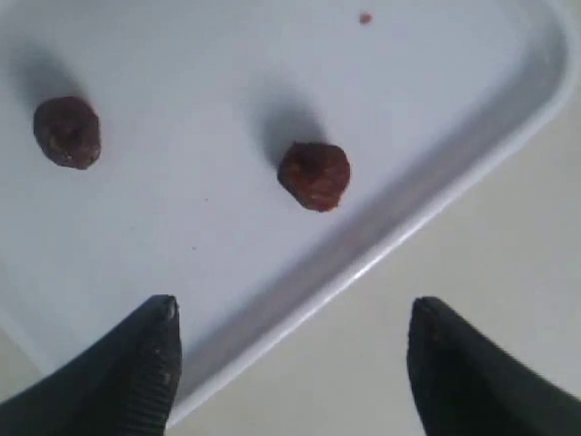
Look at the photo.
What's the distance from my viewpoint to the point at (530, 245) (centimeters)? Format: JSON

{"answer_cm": 21}

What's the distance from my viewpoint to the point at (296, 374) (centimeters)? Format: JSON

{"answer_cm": 23}

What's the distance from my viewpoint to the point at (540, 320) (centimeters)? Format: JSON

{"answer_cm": 22}

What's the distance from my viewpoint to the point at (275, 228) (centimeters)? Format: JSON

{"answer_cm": 22}

